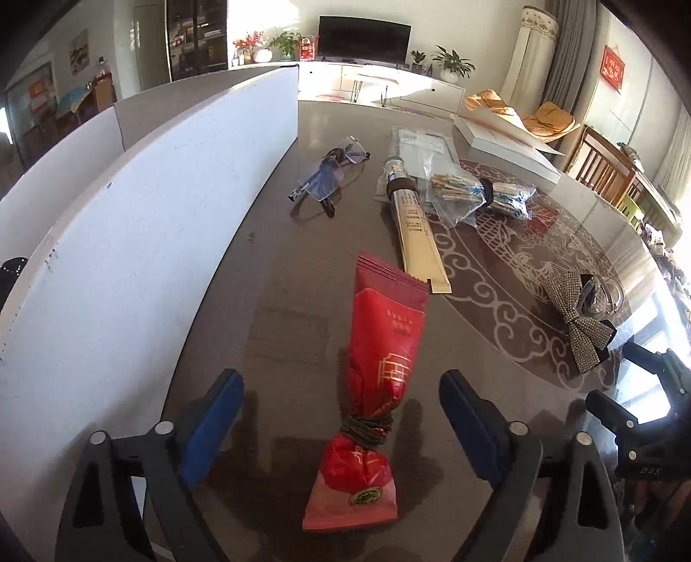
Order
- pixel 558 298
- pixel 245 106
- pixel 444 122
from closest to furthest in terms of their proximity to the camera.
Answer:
pixel 245 106, pixel 558 298, pixel 444 122

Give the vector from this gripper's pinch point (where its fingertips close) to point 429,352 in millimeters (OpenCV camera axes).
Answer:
(53, -4, 14)

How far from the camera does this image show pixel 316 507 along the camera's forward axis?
0.243ft

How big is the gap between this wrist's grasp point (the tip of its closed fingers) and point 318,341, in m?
0.021

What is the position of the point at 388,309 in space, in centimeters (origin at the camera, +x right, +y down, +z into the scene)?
(2.0, 0.4, 10.7)

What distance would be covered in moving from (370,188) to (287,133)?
120mm

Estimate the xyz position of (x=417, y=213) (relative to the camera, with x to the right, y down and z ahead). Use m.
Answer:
(0.061, -0.066, 0.190)

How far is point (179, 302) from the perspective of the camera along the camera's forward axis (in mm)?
124

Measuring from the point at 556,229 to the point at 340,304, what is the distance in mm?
303

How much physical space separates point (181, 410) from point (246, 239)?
125 millimetres

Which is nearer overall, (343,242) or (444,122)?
(343,242)

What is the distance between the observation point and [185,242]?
0.121 meters

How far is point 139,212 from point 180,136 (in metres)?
0.042

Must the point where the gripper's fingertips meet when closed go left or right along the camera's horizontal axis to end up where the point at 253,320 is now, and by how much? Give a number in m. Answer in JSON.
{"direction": "left", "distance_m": 0.049}

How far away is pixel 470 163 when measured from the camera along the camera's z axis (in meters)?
0.306

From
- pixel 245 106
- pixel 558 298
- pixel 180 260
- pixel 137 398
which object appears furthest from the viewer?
pixel 558 298

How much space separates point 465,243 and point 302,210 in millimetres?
138

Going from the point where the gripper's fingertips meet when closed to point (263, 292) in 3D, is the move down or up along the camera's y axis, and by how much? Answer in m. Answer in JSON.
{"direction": "up", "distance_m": 0.039}

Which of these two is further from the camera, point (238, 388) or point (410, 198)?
point (410, 198)

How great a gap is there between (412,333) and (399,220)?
0.376 ft

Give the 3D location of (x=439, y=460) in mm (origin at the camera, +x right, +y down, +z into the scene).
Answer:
(51, 82, 111)

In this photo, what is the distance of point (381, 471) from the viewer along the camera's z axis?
8.0 centimetres

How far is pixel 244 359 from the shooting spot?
0.135 m

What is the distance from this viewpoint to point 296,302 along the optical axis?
15.7 cm

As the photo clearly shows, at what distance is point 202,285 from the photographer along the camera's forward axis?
0.148 m

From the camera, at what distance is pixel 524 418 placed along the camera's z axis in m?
0.122

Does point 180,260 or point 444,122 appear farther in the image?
point 444,122
